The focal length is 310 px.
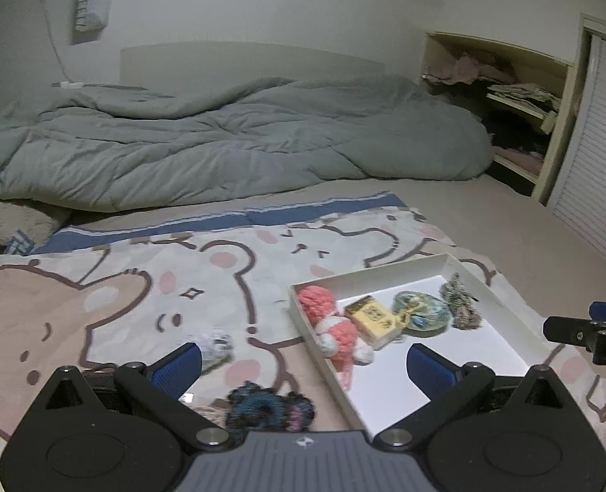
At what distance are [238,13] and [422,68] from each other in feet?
3.150

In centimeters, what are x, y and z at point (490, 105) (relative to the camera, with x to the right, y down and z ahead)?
(93.2, -73.1, 124.8)

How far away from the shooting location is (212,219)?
0.636 metres

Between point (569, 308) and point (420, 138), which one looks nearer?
point (569, 308)

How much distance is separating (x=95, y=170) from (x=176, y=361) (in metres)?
0.659

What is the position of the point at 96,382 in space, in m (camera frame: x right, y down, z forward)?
(-0.067, 0.042, 0.076)

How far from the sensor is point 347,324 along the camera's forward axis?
36.7 centimetres

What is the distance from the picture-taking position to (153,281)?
454 millimetres

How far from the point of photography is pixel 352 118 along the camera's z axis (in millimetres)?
1043

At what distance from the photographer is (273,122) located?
0.914m

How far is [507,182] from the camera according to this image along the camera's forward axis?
1.093 metres

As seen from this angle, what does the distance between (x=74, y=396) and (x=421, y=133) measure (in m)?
1.207

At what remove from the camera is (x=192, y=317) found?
16.02 inches

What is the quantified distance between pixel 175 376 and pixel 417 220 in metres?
0.684

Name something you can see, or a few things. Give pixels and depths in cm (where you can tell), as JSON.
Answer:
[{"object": "white crochet ball", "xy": [215, 342], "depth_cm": 34.4}, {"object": "dark crochet scrunchie", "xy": [270, 411], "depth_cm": 25.7}, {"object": "slatted door", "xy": [597, 170]}]

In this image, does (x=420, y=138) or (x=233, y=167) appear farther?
(x=420, y=138)

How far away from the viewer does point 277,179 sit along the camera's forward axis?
0.793 metres

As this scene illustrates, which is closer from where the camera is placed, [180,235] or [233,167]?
[180,235]
